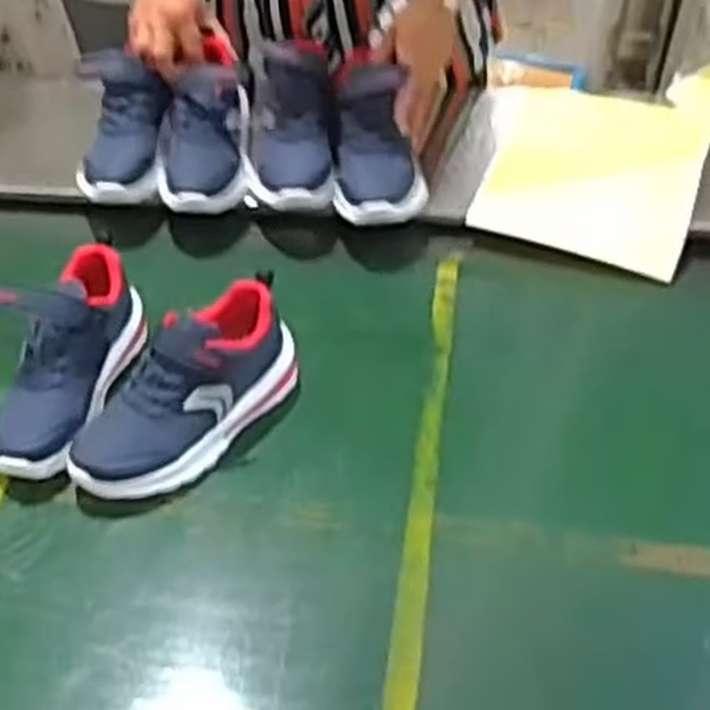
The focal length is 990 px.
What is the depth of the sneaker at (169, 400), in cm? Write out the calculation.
Opposite edges: (67, 473), (271, 278)
Actual size across the view ~ 23.7 cm
Apparent size = sqrt((271 - 67)**2 + (473 - 278)**2) = 282 px
Depth = focal length * actual size / apparent size = 990 * 23.7 / 282 = 83.2 cm
